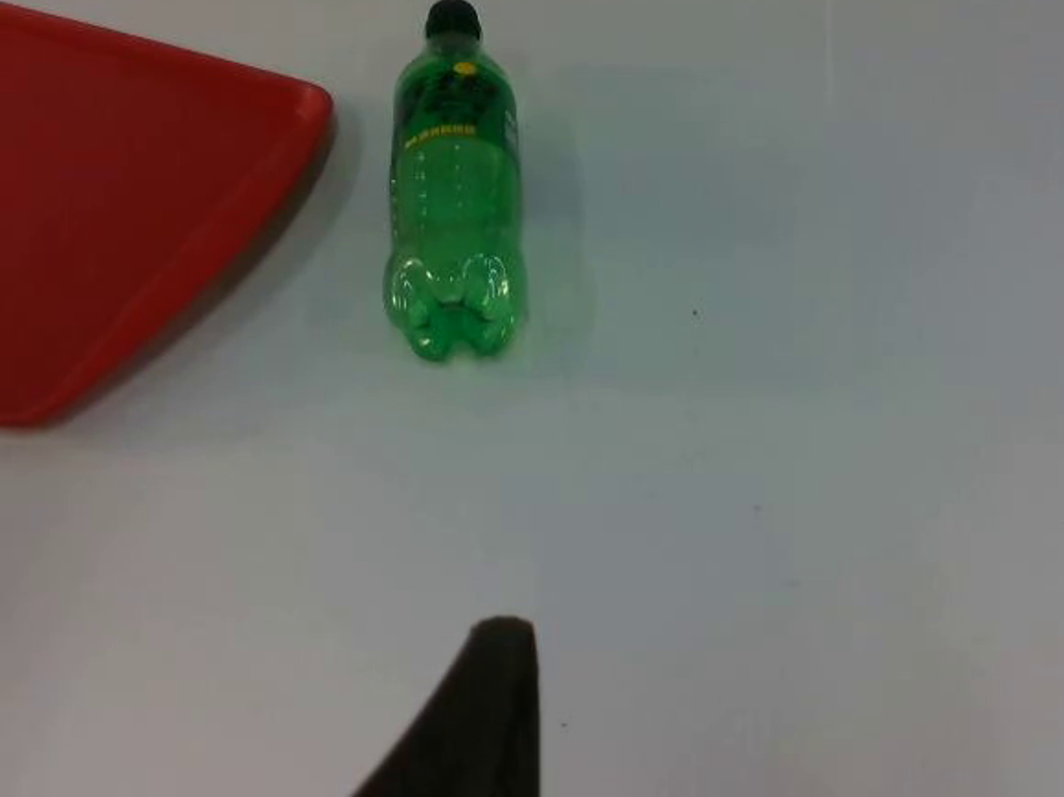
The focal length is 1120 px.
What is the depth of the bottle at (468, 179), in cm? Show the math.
Actual size ≈ 6.0 cm
Endpoints: (390, 179), (519, 179)
Size in the image = 519 − 390 = 129 px
Distance from the camera = focal length × actual size ÷ size in the image = 1120 × 6.0 ÷ 129 = 52.1 cm
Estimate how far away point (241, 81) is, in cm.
63.7
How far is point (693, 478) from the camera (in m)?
0.470
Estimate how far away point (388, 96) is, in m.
0.646
